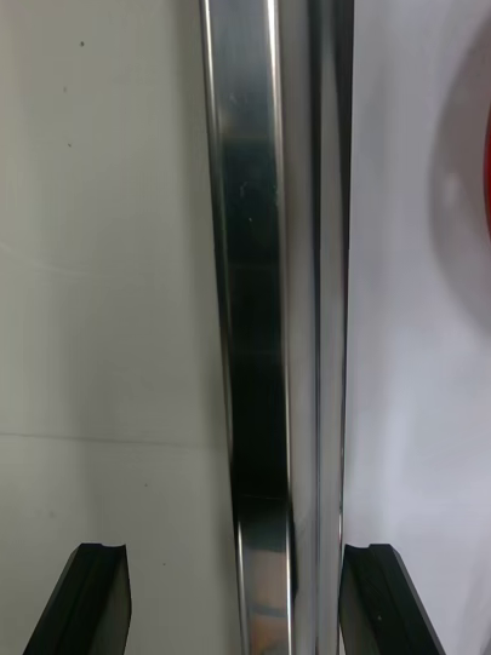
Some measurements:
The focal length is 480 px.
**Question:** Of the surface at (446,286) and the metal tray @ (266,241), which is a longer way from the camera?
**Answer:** the surface at (446,286)

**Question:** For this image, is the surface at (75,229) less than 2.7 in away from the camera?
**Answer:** no

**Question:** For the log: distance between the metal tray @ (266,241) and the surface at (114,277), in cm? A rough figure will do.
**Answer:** roughly 5 cm

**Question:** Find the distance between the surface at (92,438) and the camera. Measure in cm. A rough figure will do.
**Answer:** roughly 12 cm

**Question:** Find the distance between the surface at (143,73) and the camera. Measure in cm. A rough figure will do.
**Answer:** roughly 9 cm

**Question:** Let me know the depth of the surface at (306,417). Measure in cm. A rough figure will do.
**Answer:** roughly 9 cm

